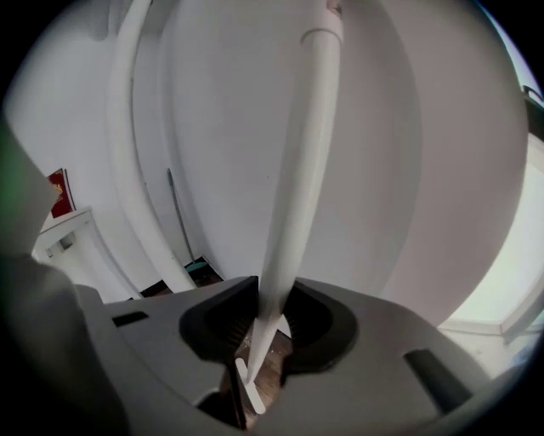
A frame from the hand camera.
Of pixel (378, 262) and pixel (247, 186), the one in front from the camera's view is pixel (378, 262).
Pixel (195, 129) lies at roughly twenty-five centimetres from the camera.
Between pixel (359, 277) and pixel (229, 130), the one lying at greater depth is pixel (229, 130).
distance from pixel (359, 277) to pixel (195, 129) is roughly forty-one centimetres
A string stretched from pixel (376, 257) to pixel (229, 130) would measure twenty-four centimetres.
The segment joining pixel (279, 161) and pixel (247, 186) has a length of eight centimetres.
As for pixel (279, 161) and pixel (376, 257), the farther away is pixel (279, 161).
